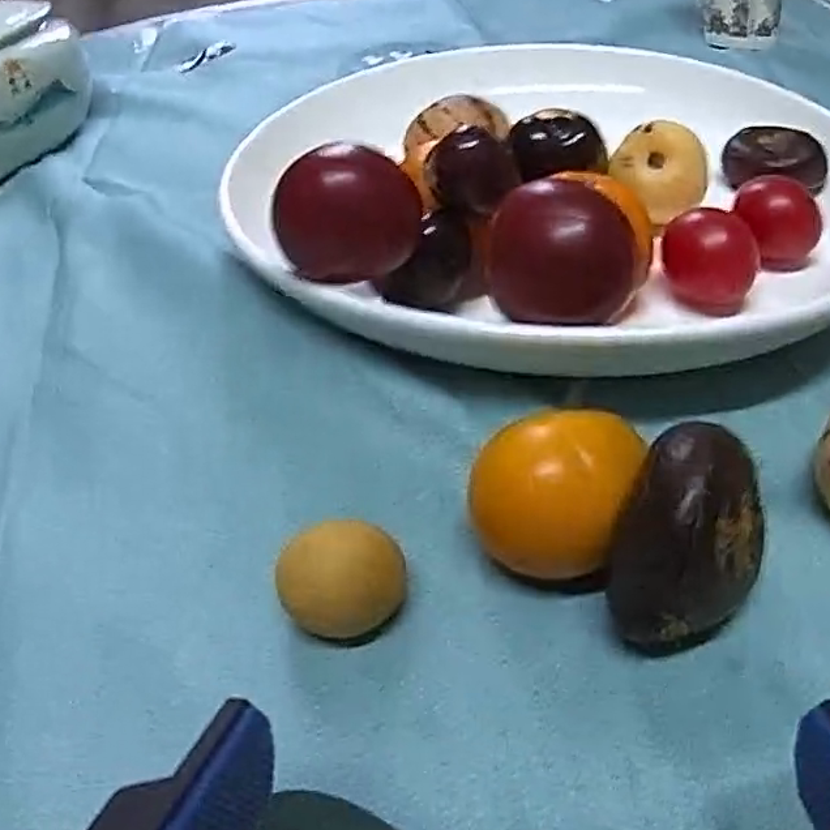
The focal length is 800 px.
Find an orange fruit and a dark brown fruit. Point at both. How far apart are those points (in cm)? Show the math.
Orange fruit: at (548, 486), depth: about 16.1 cm
Dark brown fruit: at (687, 544), depth: about 14.7 cm
Gap in the image plane: about 2.8 cm
Depth gap = 16.1 - 14.7 = 1.4 cm
Straight-line distance = sqrt(gap in the image plane^2 + depth gap^2) = sqrt(2.8^2 + 1.4^2) = 3.1 cm
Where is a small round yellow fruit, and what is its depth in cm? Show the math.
Position in the image: (338, 574)
Edge pixels: (276, 580), (406, 580)
Apparent size = 406 - 276 = 130 px
True size: about 2.7 cm
Depth = focal length * true size / apparent size = 800 * 2.7 / 130 = 16.6 cm
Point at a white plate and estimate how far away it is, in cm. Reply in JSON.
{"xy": [621, 85], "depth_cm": 35.5}
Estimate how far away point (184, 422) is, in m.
0.209
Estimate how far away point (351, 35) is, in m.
0.469
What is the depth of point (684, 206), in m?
0.267
